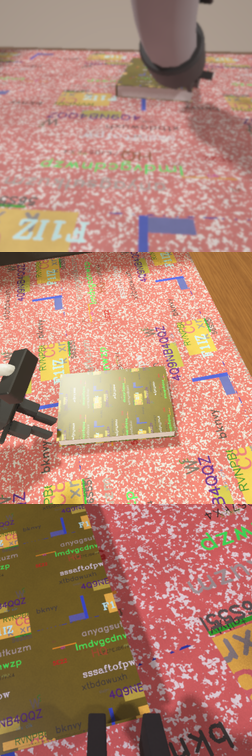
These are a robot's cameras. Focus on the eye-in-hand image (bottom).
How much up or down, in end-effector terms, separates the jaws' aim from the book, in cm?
Go 2cm up.
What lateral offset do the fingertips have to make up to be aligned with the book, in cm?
6cm to the left or so.
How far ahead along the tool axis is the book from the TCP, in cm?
Approximately 5cm.
